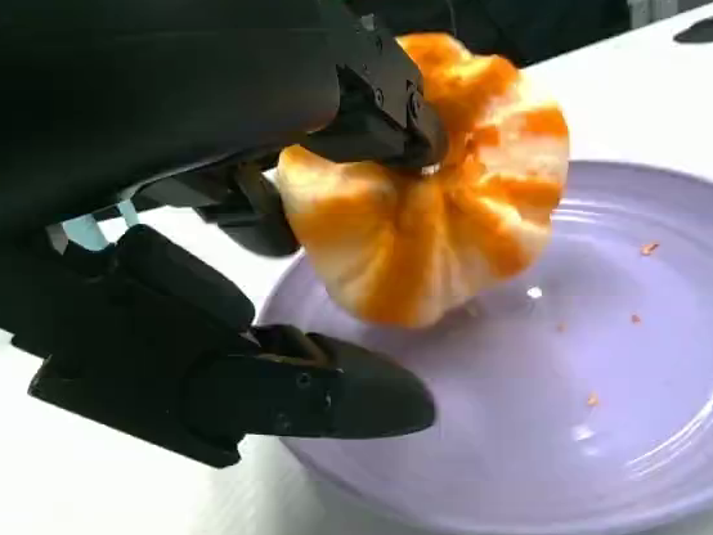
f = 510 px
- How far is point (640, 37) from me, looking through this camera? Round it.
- 0.49 meters
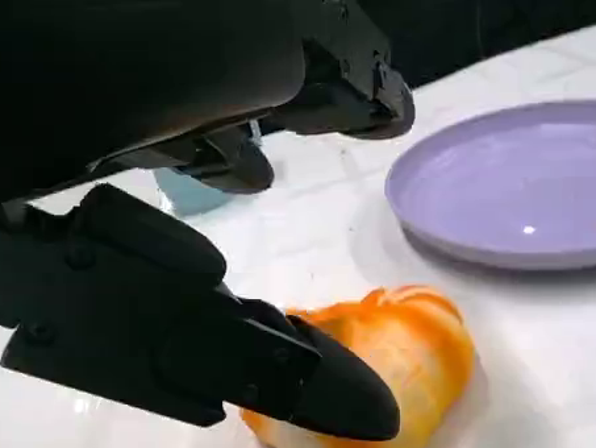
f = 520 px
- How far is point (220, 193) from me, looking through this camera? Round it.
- 0.46 meters
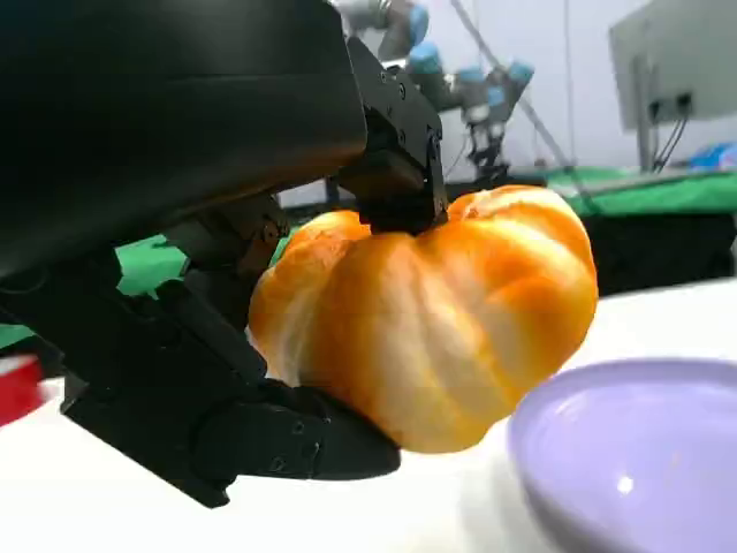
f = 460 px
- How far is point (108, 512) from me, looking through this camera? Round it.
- 0.28 meters
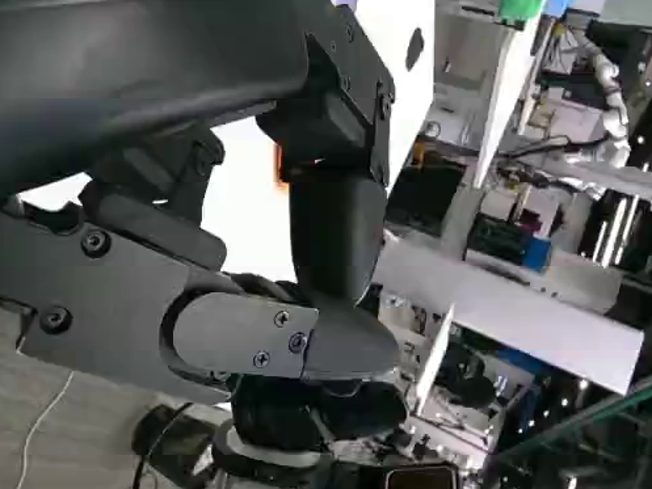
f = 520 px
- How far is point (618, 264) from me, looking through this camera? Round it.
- 4.37 meters
